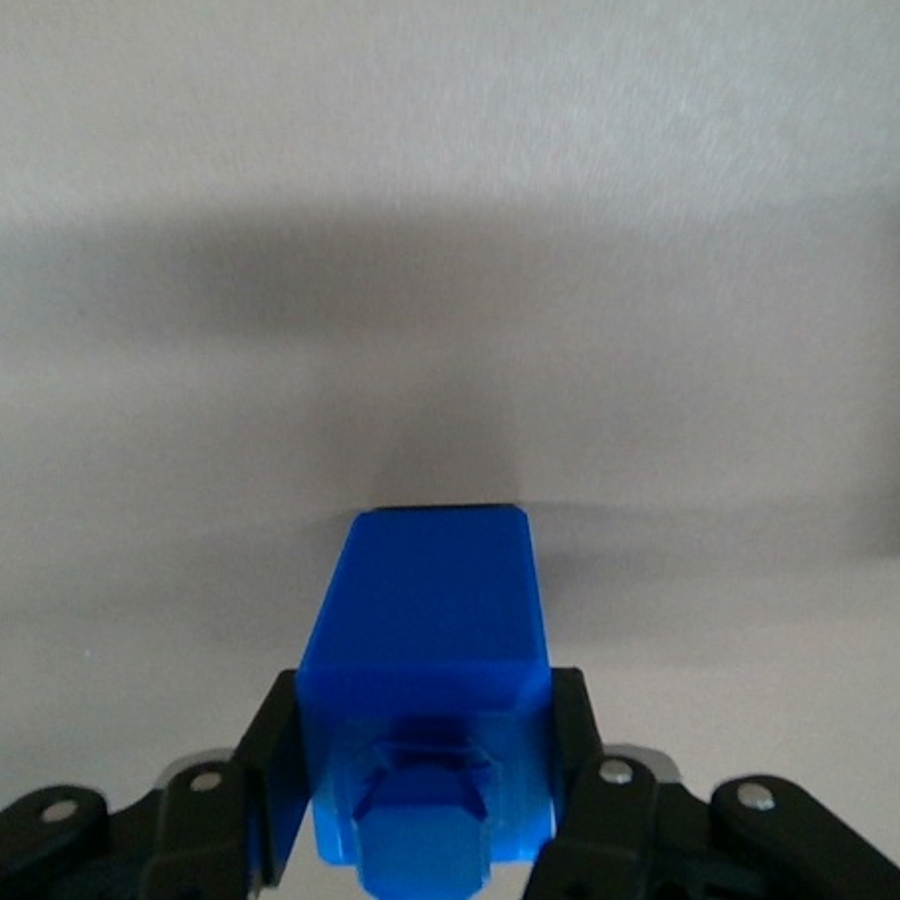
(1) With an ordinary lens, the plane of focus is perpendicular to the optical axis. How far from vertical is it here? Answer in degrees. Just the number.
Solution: 71
